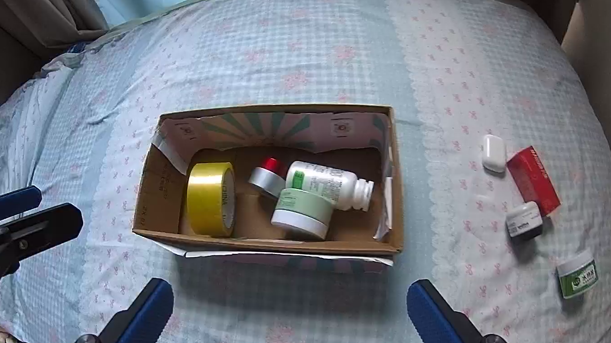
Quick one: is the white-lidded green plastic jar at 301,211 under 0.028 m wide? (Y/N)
N

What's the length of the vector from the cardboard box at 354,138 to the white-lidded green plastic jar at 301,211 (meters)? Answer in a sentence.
The cardboard box at 354,138 and the white-lidded green plastic jar at 301,211 sit about 0.128 m from each other.

